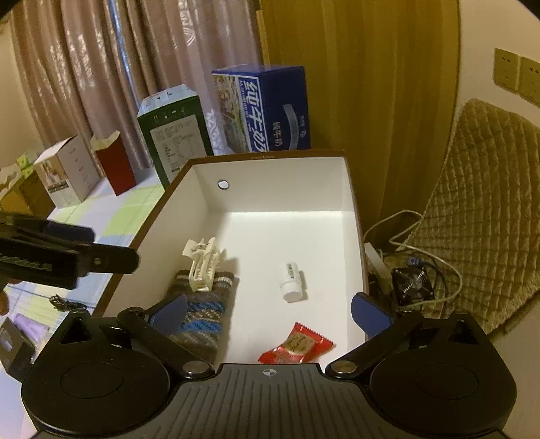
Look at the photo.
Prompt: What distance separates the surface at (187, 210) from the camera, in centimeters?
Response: 37.6 centimeters

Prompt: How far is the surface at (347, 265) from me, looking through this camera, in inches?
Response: 12.5 inches

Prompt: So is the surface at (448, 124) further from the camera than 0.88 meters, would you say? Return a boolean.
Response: false

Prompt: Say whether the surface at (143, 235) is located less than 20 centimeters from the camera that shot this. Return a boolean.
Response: false

